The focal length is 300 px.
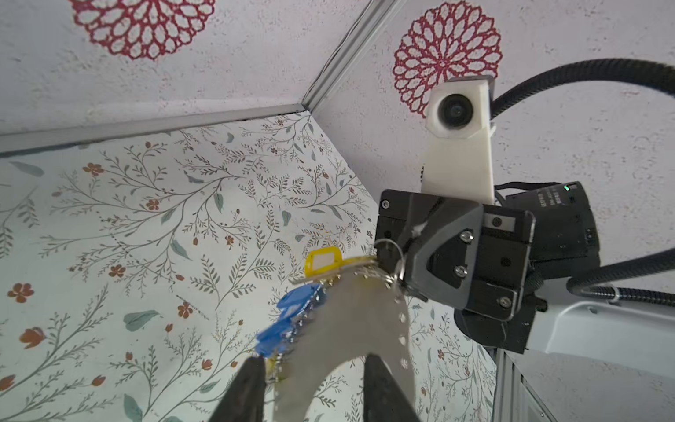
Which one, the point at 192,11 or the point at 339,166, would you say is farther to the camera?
the point at 339,166

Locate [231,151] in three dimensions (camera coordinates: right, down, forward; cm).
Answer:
(-18.6, -9.7, 49.5)

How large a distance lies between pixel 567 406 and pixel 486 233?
0.76m

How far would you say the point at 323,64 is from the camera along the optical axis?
70.7 centimetres

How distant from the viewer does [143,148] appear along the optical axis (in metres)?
0.39

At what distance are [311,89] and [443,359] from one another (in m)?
0.64

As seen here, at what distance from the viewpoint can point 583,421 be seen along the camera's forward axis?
0.71 meters

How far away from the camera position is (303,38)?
0.57 meters

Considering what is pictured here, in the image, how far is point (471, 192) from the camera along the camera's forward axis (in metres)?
0.23

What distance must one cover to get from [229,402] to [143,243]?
333 millimetres

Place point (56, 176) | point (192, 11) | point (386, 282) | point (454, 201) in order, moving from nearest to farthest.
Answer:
1. point (386, 282)
2. point (454, 201)
3. point (56, 176)
4. point (192, 11)

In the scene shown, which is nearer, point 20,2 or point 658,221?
point 20,2

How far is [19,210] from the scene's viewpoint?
0.27 meters

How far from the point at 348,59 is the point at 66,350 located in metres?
0.69

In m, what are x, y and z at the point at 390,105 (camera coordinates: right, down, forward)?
(0.120, -0.235, 0.707)

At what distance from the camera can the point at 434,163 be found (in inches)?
9.05

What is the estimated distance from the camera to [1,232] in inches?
9.91
